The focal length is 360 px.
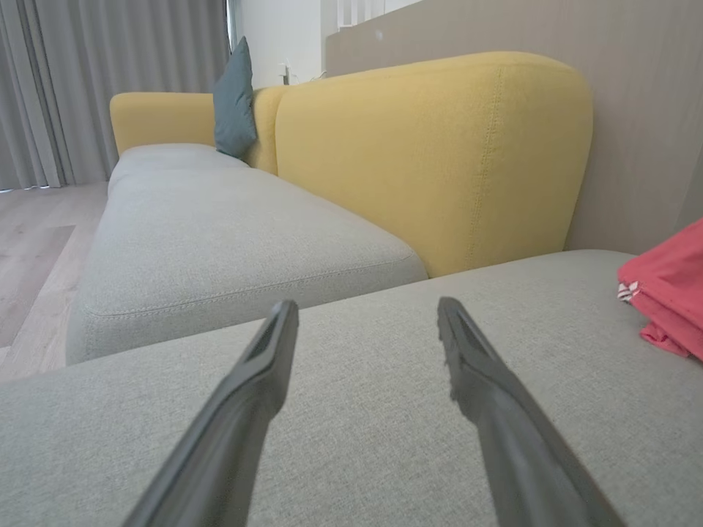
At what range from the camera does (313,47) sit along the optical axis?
1.76 meters

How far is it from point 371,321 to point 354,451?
0.15 meters

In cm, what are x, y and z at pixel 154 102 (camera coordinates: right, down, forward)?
(-125.0, -102.3, 233.2)

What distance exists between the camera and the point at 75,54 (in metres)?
2.72

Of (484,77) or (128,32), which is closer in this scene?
(484,77)

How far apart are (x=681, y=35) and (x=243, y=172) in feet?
3.93

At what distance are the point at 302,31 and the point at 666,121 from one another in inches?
68.50

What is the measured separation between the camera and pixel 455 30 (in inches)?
38.01

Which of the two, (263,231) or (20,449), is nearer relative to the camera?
(20,449)

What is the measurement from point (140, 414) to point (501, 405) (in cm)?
24.7

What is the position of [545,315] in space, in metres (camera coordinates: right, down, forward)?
(0.192, 0.052, 0.343)

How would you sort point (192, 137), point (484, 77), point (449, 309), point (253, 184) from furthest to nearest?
point (192, 137), point (253, 184), point (484, 77), point (449, 309)

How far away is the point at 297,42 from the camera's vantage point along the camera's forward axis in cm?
190.6

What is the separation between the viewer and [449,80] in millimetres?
630

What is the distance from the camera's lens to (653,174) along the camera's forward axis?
608 mm

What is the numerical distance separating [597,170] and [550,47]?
28.4cm

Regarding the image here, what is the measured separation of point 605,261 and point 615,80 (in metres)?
0.36

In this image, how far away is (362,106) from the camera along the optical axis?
860mm

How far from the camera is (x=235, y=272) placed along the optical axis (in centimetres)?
52.2

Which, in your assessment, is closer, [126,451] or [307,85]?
[126,451]

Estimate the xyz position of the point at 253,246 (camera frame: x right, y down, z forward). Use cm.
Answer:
(-15.8, -2.7, 58.4)

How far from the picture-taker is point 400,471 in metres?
0.19

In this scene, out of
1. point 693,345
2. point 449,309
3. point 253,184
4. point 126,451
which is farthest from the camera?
point 253,184
